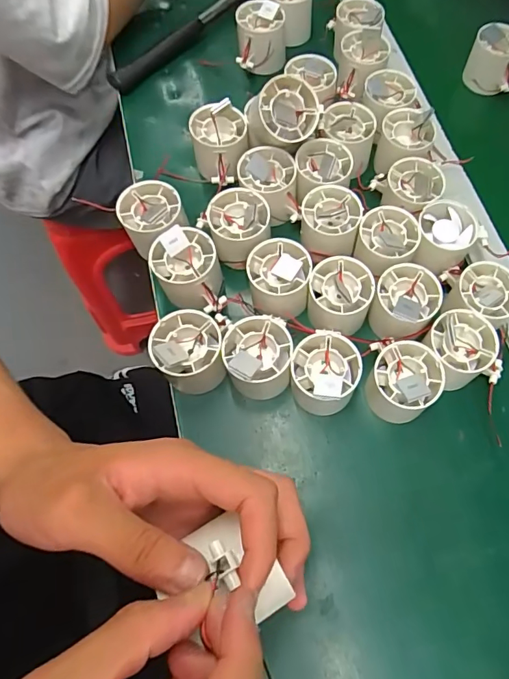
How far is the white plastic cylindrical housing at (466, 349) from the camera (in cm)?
38.4
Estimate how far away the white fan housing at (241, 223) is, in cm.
41.6
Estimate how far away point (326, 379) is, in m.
0.34
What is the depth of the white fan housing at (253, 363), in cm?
37.0
